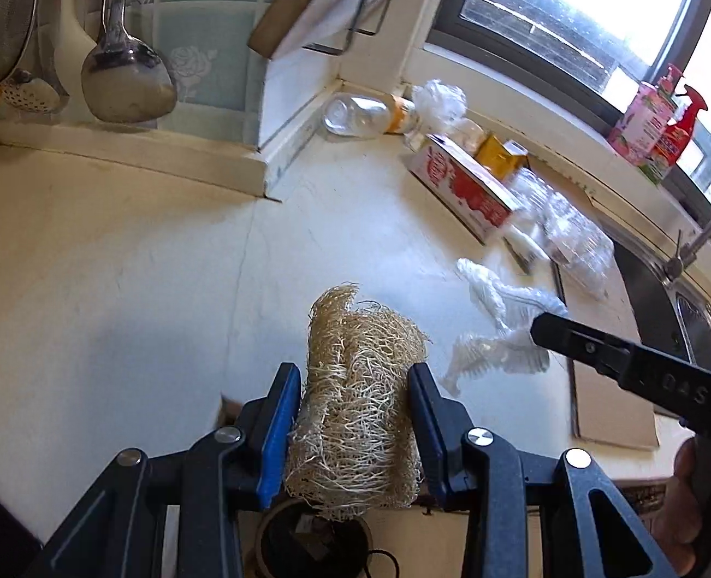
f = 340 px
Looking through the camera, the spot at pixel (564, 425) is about 21.1cm away.
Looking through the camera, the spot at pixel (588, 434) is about 20.6cm away.
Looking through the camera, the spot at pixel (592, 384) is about 23.5cm away.
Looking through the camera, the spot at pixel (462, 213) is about 31.8cm away.
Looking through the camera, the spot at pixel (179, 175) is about 26.5cm away.
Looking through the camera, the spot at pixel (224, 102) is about 23.0cm away.
